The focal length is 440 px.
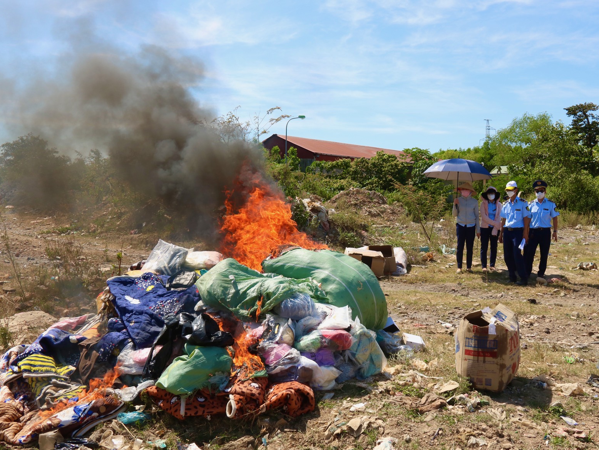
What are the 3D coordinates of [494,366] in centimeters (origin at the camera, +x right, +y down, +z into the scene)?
(148, 107, 329)

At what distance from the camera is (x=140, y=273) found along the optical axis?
16.2ft

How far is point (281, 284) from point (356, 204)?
13472mm

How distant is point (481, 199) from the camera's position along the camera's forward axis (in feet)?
26.8

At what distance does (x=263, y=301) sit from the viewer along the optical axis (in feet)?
12.7

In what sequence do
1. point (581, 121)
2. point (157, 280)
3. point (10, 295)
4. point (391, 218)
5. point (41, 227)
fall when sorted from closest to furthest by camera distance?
1. point (157, 280)
2. point (10, 295)
3. point (41, 227)
4. point (391, 218)
5. point (581, 121)

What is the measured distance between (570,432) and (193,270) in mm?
3935

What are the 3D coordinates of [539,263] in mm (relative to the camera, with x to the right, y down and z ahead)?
(4444, 720, 8033)

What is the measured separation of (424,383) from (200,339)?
1832mm

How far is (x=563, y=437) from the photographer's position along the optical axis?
9.35ft

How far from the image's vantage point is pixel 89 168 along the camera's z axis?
41.5 feet

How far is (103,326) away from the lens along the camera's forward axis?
4333mm

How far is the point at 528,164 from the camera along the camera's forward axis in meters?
23.5

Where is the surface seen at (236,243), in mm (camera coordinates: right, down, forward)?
(-1032, 308, 7225)

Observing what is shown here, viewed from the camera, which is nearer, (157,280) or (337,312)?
(337,312)

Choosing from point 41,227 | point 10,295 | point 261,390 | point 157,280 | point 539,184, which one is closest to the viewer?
point 261,390

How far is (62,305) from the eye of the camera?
5921 mm

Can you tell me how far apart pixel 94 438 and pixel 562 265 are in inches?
357

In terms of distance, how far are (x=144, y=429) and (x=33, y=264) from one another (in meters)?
5.83

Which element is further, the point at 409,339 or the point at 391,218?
the point at 391,218

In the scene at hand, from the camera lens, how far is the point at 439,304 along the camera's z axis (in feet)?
20.4

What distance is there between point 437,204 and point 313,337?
10273 millimetres

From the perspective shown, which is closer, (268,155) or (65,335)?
(65,335)
